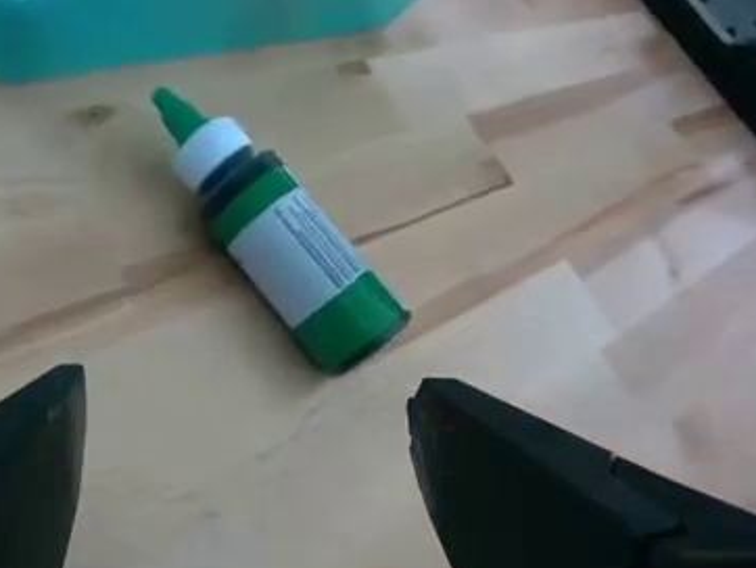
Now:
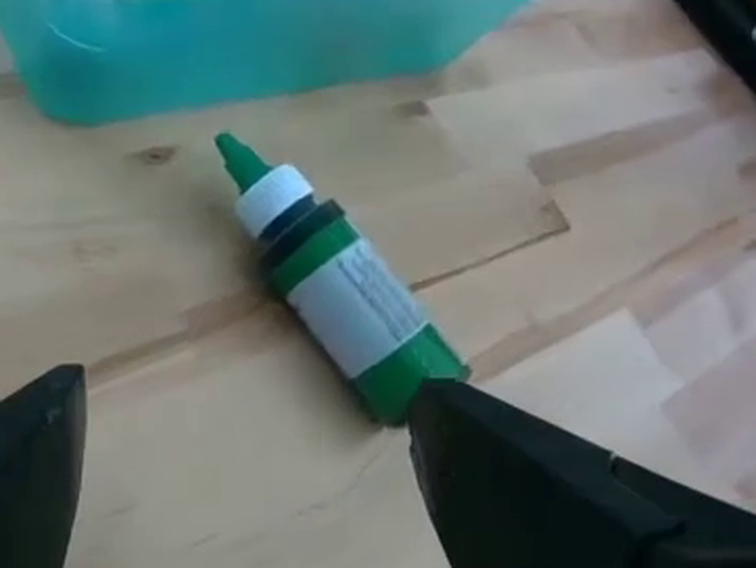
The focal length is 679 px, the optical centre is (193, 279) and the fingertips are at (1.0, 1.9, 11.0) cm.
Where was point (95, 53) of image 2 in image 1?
[21, 2]
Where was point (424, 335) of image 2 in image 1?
[364, 282]
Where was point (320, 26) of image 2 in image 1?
out of view
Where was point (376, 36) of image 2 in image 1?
out of view
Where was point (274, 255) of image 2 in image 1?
[212, 207]
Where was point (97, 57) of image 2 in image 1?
[25, 8]
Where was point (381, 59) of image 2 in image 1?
[320, 17]
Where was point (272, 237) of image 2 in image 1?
[209, 189]
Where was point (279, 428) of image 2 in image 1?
[223, 380]
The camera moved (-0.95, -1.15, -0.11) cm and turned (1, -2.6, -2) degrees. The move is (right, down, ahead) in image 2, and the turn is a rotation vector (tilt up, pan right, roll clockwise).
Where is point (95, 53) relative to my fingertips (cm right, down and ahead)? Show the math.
In image 1: (21, 2)
Lens distortion: small
Without the rotation = (21, 2) rotated by (-1, 2.6, 2) degrees = (64, 13)
Disparity in y = 13 - 53 = -40 px
Pixels from centre = 13 - 279 = -266 px
Depth = (focal length * move down - pixels from centre * move ahead) / disparity = (679 * (-1.15) - (-266) * (-0.11)) / (-40) = (-780.85 - 29.26) / (-40) = -810.11 / (-40) = 20.3 cm
Right of the camera = (x - centre x) * depth / focal length = (95 - 193) * 20.3 / 679 = -2.9 cm
Down from the camera = (y - centre y) * depth / focal length = (53 - 279) * 20.3 / 679 = -6.8 cm
From the fingertips = (right, down, depth) - fingertips = (-2.9, -6.8, 20.3) - (1.0, 1.9, 11.0) = (-3.9, -8.7, 9.3) cm
Between the fingers? no
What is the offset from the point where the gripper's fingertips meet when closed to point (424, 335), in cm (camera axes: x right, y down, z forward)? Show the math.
In image 1: (364, 282)
Lens distortion: small
Without the rotation = (364, 282) rotated by (-1, 2.6, 2) degrees = (397, 301)
Disparity in y = 301 - 335 = -34 px
Pixels from centre = 301 - 279 = 22 px
Depth = (focal length * move down - pixels from centre * move ahead) / disparity = (679 * (-1.15) - 22 * (-0.11)) / (-34) = (-780.85 - (-2.42)) / (-34) = -778.43 / (-34) = 22.9 cm
Right of the camera = (x - centre x) * depth / focal length = (424 - 193) * 22.9 / 679 = 7.8 cm
Down from the camera = (y - centre y) * depth / focal length = (335 - 279) * 22.9 / 679 = 1.9 cm
From the fingertips = (right, down, depth) - fingertips = (7.8, 1.9, 22.9) - (1.0, 1.9, 11.0) = (6.8, 0.0, 11.9) cm
Between the fingers? no
